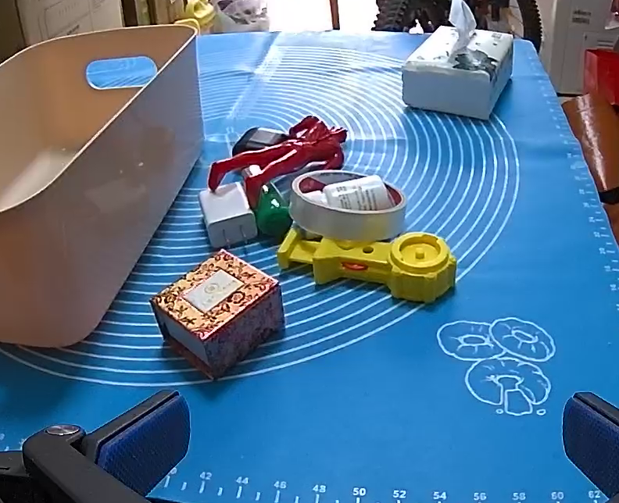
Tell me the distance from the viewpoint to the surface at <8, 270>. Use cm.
29.8
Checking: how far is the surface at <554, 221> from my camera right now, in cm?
41.2
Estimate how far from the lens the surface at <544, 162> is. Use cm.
47.8
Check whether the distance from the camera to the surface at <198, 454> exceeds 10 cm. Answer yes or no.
yes
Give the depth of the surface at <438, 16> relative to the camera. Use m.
1.006
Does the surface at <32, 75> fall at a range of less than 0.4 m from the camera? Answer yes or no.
no
